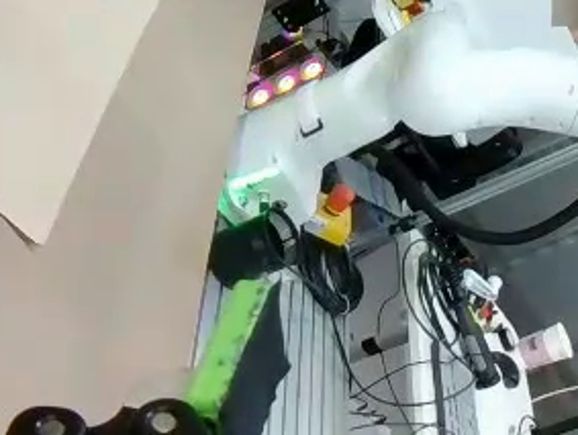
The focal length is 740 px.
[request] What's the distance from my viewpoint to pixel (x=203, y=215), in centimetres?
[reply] 76.2 cm
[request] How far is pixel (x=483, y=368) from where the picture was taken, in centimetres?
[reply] 126.8 cm
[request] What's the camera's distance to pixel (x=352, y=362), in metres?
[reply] 1.158 m
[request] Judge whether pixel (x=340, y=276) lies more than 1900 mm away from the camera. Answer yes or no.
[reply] No
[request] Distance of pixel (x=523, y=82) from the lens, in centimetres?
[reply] 86.0 cm
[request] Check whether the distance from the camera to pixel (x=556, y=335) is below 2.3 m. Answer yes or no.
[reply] Yes
